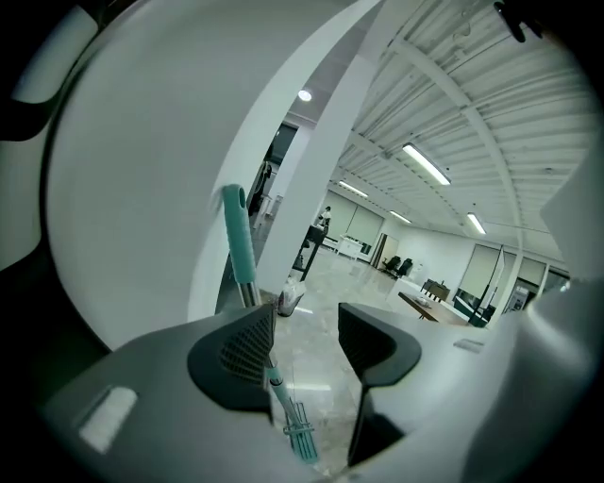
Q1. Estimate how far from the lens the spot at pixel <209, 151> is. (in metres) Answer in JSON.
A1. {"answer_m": 0.093}

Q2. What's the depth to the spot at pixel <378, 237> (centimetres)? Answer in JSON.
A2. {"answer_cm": 506.6}

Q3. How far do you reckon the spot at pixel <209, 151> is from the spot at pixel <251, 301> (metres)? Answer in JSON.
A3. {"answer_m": 0.155}

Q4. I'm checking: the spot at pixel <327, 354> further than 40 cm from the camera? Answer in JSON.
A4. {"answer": true}

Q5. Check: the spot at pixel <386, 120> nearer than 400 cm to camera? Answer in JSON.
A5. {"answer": true}

